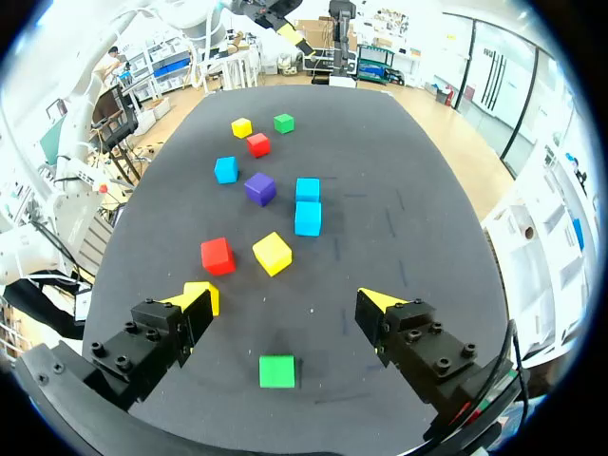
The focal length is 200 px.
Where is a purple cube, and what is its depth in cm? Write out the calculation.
Position in the image: (260, 187)
Endpoints: (250, 178), (271, 198)
Size in pixels = sqrt((271 - 250)**2 + (198 - 178)**2) = 29 px
Actual size ~ 4.0 cm
Distance from the camera = focal length * actual size / size in pixels = 200 * 4.0 / 29 = 27.6 cm
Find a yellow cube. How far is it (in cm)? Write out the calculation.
Position in the image: (271, 251)
Endpoints: (260, 262), (286, 244)
Size in pixels = sqrt((286 - 260)**2 + (262 - 244)**2) = 32 px
Actual size ~ 3.3 cm
Distance from the camera = focal length * actual size / size in pixels = 200 * 3.3 / 32 = 20.6 cm
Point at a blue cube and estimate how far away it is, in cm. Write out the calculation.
Position in the image: (309, 216)
Endpoints: (308, 201), (308, 236)
Size in pixels = 236 - 201 = 35 px
Actual size ~ 4.2 cm
Distance from the camera = focal length * actual size / size in pixels = 200 * 4.2 / 35 = 24.0 cm
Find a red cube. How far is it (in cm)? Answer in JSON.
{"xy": [216, 252], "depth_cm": 20.8}
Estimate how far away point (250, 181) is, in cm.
26.7
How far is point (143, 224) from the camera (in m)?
0.27
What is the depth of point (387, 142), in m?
0.37
